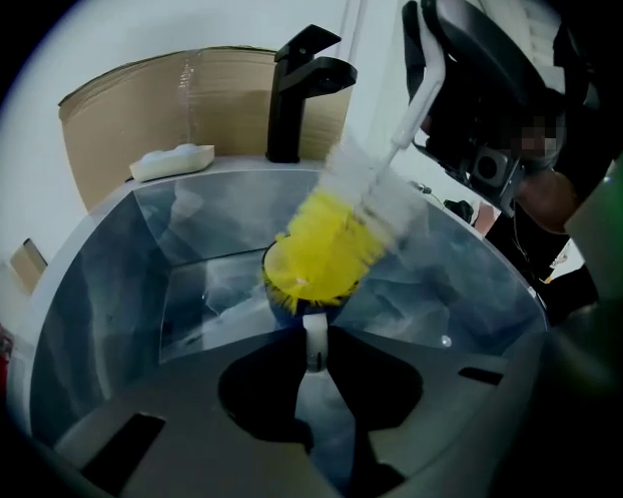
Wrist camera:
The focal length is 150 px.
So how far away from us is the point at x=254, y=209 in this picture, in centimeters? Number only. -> 19.7
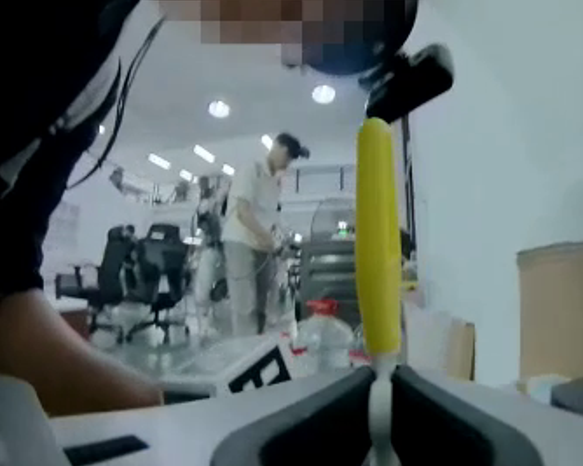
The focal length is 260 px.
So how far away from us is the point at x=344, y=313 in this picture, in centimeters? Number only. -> 125.2
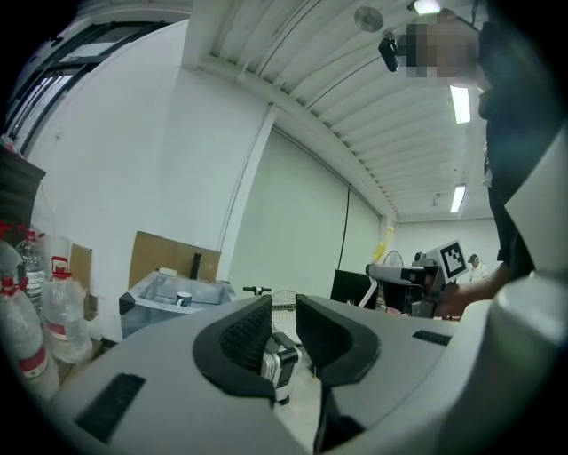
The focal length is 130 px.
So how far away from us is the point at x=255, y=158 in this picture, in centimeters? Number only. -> 112.3
